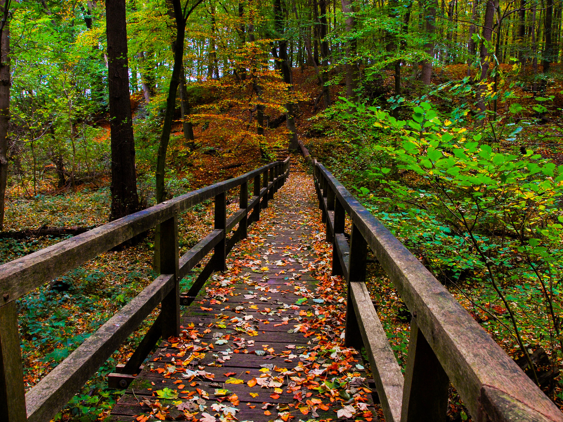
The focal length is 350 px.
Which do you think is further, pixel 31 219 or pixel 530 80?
pixel 530 80

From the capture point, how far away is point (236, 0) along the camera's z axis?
1586 centimetres

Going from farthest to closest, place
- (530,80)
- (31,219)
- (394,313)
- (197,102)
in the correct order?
(197,102) → (530,80) → (31,219) → (394,313)

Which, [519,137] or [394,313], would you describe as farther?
[394,313]

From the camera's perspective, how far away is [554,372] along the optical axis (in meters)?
3.42

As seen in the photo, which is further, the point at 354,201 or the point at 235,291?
the point at 235,291

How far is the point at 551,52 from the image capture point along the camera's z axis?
22622 millimetres

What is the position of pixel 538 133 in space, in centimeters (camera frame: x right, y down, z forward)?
(327, -99, 440)

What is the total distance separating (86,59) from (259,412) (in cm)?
1844

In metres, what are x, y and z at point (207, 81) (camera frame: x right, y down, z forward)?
(-3.04, -5.34, 14.33)

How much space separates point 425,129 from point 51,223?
10488 millimetres

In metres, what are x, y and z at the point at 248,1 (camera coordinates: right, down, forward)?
(-1.39, -8.96, 14.89)

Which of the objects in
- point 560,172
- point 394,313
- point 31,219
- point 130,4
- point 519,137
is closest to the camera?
point 560,172

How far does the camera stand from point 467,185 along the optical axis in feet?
9.17

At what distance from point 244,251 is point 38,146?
13409 mm

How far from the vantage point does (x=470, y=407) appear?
0.77 m

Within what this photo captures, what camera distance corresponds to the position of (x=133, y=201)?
8.37 meters

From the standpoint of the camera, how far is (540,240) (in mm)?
2829

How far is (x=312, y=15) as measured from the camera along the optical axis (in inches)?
1072

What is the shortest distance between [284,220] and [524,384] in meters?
7.98

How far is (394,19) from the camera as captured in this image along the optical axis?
13.1 meters

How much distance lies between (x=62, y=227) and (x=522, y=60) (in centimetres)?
3124

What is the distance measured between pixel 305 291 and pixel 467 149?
2.40 meters
